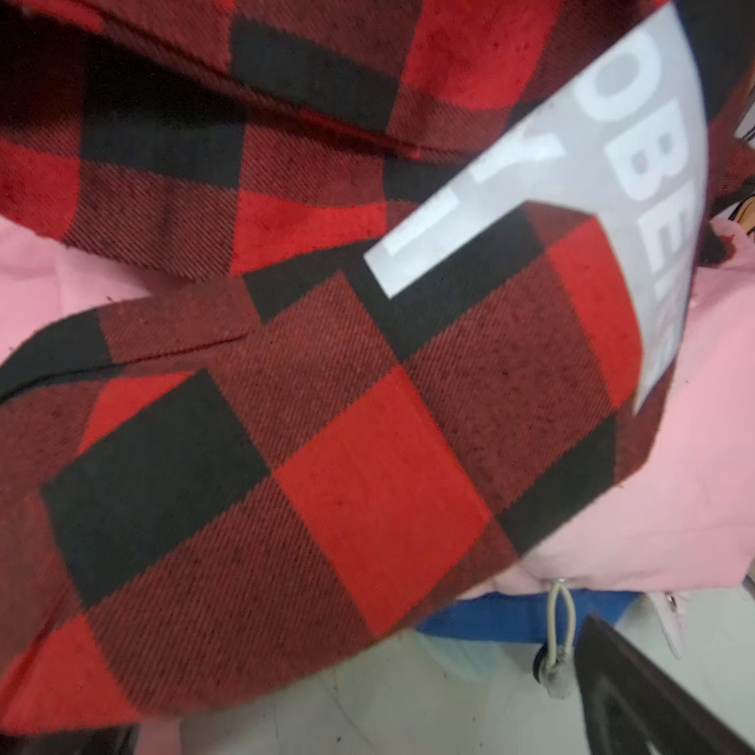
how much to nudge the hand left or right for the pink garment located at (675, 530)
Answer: 9.9 cm to the right.
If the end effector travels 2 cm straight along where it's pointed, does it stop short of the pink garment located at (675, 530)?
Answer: Yes.
